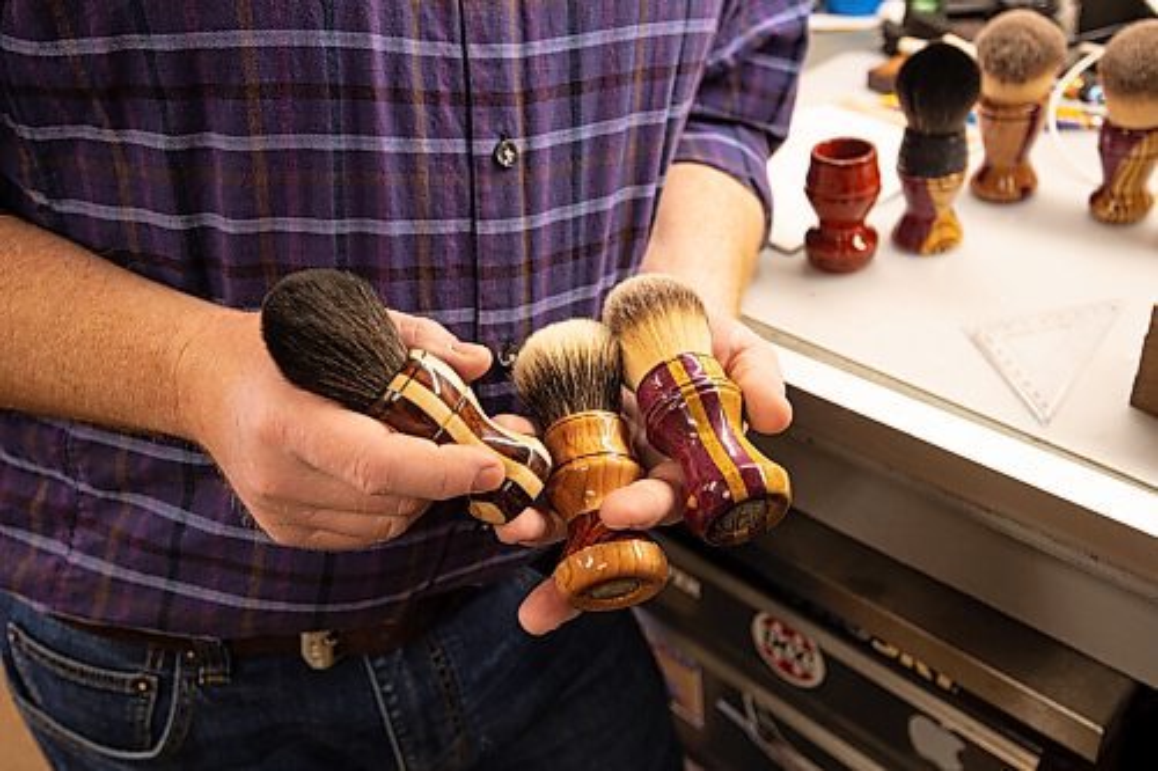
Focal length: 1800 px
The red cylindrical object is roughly 31 mm across.
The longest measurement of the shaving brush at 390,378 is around 125 mm.
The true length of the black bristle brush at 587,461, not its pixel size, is 115 mm.
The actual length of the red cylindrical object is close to 66 mm.
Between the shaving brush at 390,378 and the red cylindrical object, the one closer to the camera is the shaving brush.
